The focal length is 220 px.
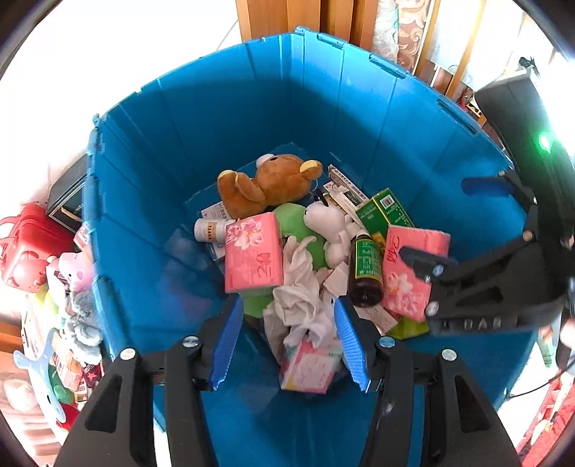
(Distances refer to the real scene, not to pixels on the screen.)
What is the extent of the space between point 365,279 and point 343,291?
0.262 feet

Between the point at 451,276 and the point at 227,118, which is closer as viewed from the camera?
the point at 451,276

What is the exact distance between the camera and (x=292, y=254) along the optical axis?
33.1 cm

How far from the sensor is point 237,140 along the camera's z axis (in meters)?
0.425

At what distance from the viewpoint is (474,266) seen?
92 mm

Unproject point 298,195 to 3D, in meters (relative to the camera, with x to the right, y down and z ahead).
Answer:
(0.021, -0.084, 0.384)

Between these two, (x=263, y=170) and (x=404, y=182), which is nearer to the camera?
(x=404, y=182)

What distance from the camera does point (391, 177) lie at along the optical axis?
32.5 cm

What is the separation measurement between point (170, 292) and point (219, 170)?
13.81 inches

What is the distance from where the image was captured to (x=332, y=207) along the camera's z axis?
34.6 centimetres

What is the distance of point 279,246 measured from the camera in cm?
31.8

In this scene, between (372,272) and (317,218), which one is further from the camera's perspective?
(317,218)

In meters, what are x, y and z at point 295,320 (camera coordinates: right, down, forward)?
(0.011, 0.099, 0.272)

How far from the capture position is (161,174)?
1.211 feet

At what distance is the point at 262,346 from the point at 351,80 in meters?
0.443

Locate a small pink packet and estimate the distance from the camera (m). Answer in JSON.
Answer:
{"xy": [310, 366], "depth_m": 0.261}

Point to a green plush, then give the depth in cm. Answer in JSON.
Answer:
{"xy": [298, 226], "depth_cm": 37.1}

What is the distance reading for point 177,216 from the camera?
0.348 metres

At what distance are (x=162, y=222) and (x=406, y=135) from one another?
14.17 inches
